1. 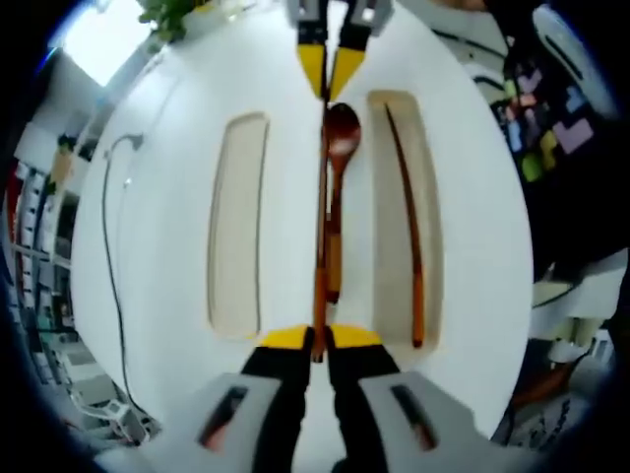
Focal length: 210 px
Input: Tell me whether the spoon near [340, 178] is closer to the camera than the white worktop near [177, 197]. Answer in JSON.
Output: {"result": true}
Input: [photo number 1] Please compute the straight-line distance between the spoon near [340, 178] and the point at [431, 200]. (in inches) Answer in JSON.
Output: {"result_in": 3.1}
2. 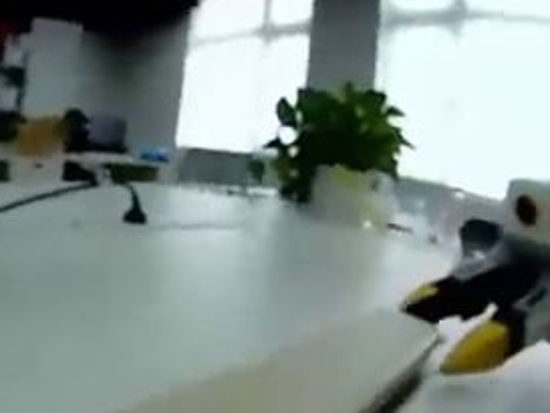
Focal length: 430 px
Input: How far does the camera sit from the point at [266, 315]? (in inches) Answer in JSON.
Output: {"result_in": 12.1}
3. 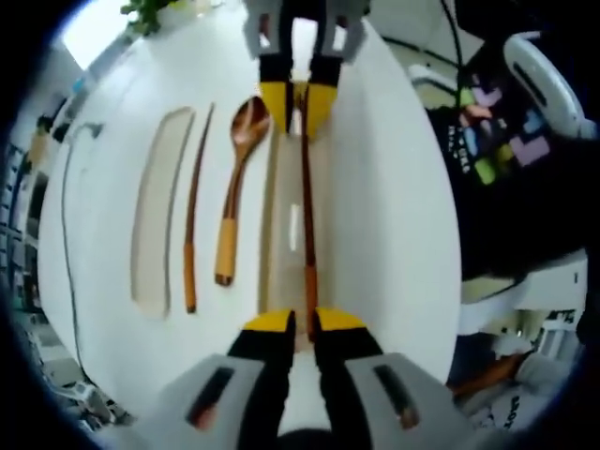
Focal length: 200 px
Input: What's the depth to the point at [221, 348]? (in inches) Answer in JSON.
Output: {"result_in": 5.1}
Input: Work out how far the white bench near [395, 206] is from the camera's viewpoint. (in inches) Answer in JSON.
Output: {"result_in": 6.1}
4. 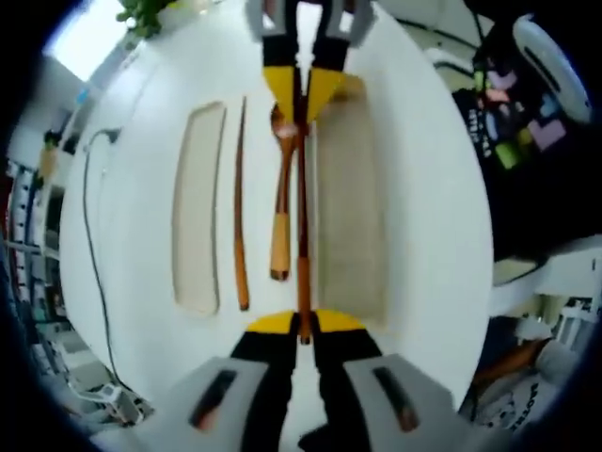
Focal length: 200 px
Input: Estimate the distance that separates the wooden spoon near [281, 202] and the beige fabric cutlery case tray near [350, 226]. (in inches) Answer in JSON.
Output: {"result_in": 2.3}
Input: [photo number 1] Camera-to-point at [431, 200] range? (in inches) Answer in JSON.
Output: {"result_in": 6.1}
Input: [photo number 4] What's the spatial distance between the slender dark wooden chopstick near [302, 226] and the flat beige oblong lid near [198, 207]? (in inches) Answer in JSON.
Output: {"result_in": 4.5}
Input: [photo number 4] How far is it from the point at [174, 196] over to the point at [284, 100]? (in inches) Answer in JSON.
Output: {"result_in": 6.0}
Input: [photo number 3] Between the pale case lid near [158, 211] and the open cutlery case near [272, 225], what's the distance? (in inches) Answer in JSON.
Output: {"result_in": 4.8}
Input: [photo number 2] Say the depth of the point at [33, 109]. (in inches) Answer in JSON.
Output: {"result_in": 168.9}
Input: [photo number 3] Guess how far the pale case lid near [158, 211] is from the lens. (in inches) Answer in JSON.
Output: {"result_in": 6.1}
